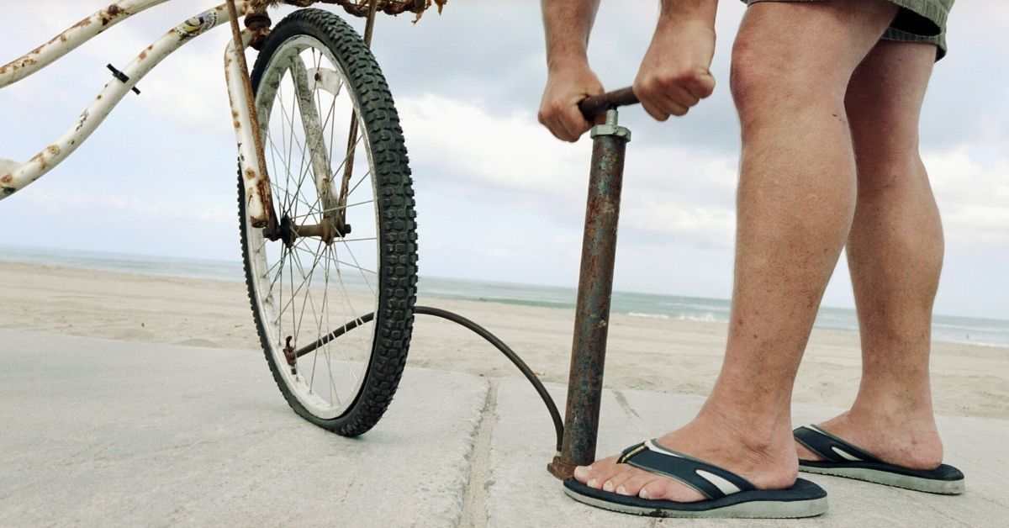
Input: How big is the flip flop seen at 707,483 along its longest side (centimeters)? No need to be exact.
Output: Roughly 33 centimeters
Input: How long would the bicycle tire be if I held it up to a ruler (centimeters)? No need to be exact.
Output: Roughly 61 centimeters
